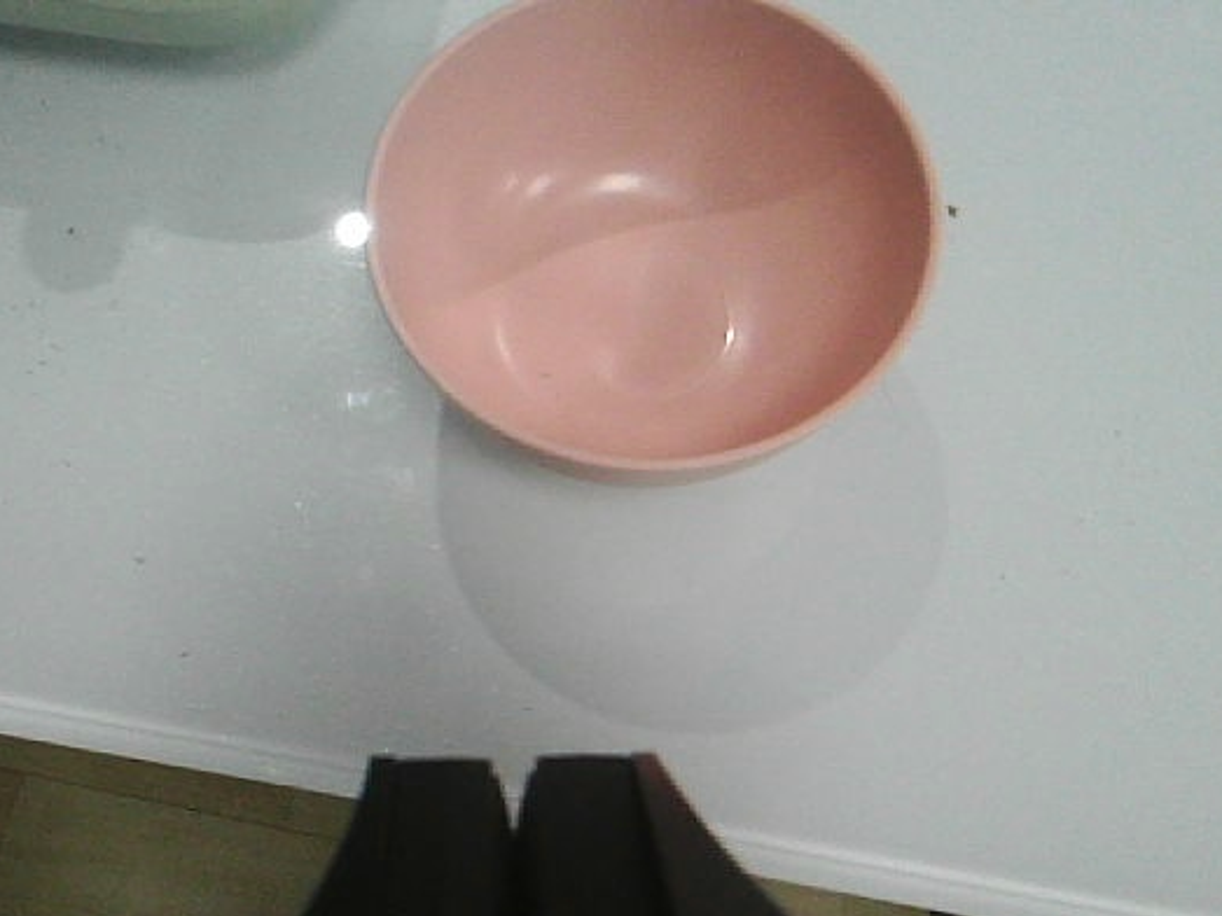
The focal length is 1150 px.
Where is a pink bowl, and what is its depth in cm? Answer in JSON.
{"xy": [653, 211], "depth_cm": 33.1}
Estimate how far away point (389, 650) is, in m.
0.302
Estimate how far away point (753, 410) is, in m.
0.304
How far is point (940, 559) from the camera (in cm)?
30.4
